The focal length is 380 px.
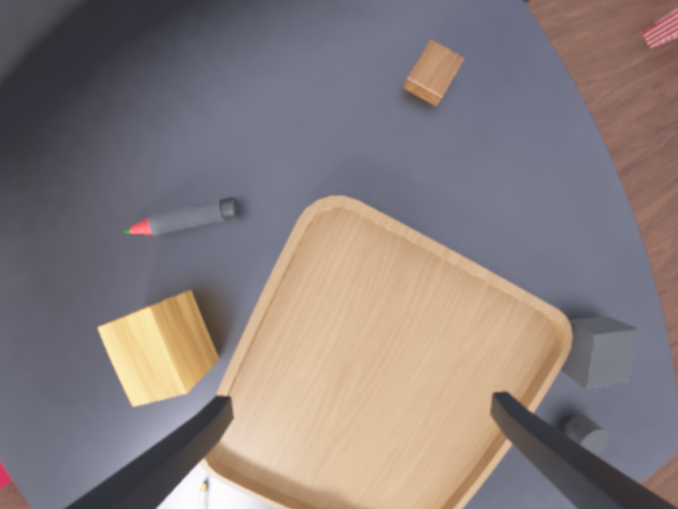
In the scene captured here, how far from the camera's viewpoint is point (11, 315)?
305mm

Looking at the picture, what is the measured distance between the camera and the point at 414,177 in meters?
0.27

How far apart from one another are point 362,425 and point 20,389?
39.0 cm

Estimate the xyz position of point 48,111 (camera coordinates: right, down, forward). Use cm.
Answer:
(-29.2, -13.8, 28.3)

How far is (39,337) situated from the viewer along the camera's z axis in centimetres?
30.4

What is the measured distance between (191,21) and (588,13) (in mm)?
1430

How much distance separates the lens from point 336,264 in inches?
10.89

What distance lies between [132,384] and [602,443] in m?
0.38

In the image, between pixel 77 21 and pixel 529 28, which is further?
pixel 77 21

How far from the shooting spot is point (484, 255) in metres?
0.27

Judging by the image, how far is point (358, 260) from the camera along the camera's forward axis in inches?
10.85

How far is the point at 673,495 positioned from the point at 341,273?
227.9 centimetres

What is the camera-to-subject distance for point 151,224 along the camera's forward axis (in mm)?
269

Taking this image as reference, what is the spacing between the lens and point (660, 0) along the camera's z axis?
3.078ft

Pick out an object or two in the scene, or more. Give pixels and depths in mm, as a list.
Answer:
- block [160,349]: 226 mm
- marker [188,216]: 267 mm
- tray [378,377]: 283 mm
- cylinder [586,433]: 251 mm

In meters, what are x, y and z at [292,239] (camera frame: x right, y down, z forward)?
(-0.032, -0.010, 0.261)
